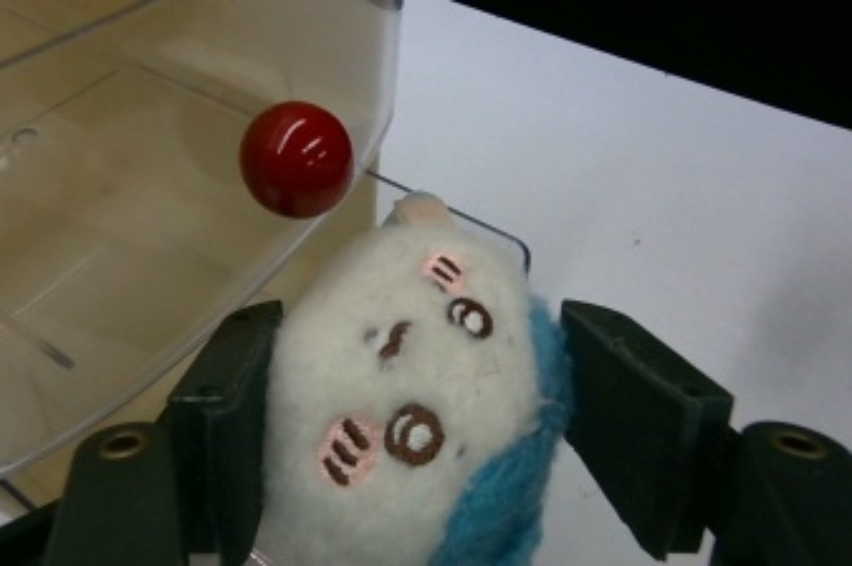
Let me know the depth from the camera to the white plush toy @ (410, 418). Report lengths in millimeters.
79 millimeters.
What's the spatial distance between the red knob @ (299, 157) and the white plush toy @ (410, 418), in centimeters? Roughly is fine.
4 centimeters.
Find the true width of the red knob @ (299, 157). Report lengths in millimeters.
16 millimeters.
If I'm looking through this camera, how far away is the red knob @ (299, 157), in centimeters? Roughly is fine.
8 centimeters.
